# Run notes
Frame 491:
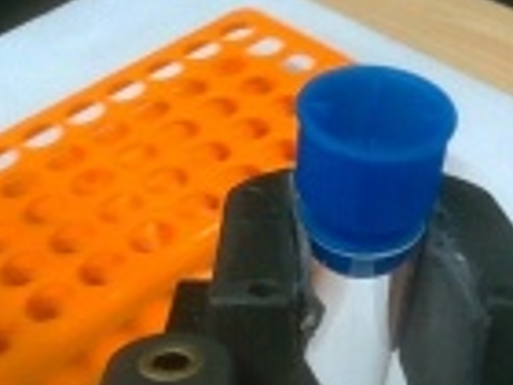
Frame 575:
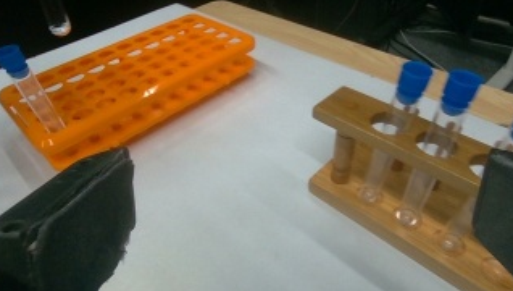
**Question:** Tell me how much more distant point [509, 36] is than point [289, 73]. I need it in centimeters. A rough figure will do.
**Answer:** Roughly 132 cm.

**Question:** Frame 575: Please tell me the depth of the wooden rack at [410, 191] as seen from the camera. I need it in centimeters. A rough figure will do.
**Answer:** Roughly 22 cm.

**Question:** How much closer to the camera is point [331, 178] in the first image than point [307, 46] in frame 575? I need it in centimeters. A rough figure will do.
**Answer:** 45 cm.

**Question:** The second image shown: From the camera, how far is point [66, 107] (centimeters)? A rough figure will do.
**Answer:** Roughly 32 cm.

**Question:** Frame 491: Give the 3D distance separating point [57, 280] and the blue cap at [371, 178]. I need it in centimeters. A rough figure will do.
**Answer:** Roughly 24 cm.

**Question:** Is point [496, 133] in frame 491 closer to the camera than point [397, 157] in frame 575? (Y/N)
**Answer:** N.

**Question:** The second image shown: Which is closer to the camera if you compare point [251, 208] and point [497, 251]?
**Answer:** Point [497, 251].

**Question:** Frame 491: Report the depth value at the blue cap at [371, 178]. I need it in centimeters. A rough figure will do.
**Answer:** Roughly 6 cm.

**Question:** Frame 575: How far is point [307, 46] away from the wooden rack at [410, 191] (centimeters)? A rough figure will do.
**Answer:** Roughly 34 cm.

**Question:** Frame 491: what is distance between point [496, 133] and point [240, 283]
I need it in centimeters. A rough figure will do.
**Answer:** Roughly 34 cm.

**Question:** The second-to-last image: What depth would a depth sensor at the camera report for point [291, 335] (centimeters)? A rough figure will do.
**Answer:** Roughly 7 cm.

